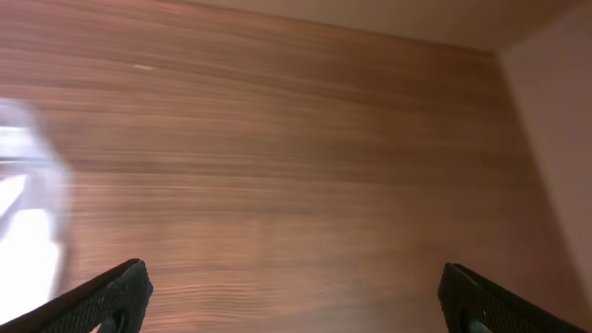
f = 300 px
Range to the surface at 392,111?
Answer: 0.442m
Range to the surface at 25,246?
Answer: 0.256m
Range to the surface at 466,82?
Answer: 0.518m
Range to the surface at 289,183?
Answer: 0.354m
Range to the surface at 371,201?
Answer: 0.381m
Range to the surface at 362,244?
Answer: 0.358m
